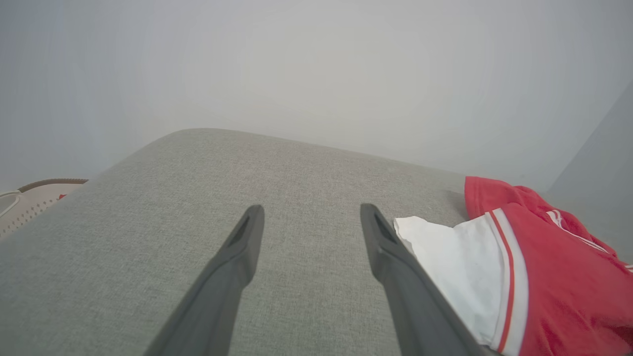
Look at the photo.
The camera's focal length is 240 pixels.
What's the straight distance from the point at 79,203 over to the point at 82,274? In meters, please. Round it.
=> About 0.11 m.
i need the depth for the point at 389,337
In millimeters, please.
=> About 179 mm.
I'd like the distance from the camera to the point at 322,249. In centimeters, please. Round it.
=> About 23 cm.
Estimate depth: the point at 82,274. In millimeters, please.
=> About 193 mm.
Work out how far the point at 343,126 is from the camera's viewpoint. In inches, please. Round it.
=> About 24 in.
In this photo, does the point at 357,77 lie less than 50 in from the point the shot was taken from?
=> Yes.
